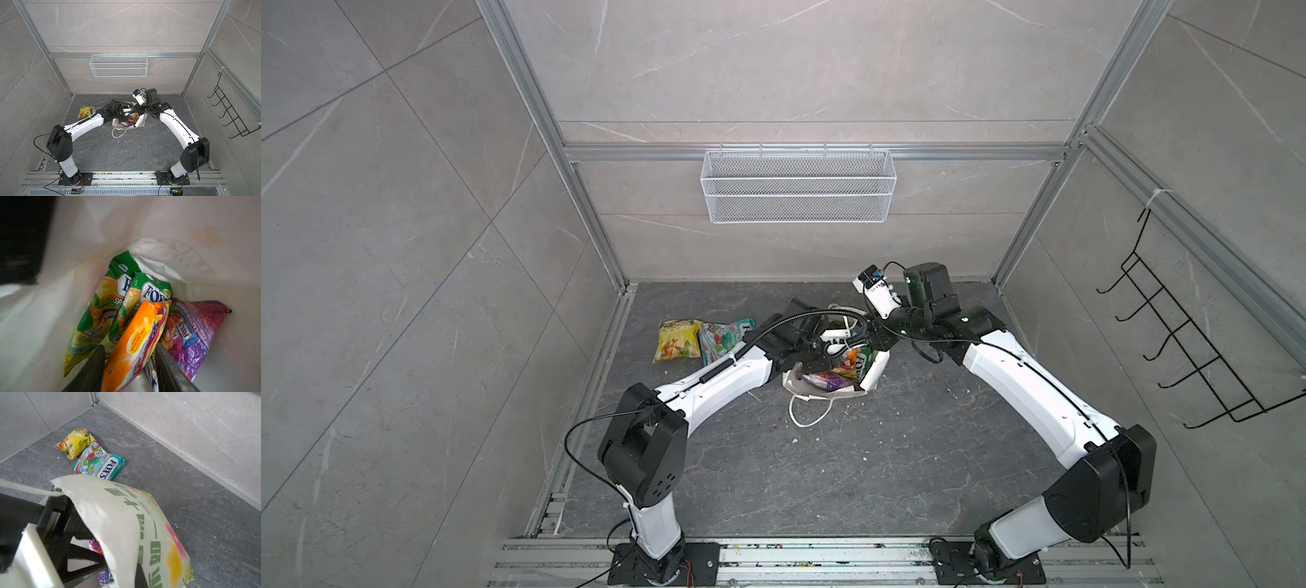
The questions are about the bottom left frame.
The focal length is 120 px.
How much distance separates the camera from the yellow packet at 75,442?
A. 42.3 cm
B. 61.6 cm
A
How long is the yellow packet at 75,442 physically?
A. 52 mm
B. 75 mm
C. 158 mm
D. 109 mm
D
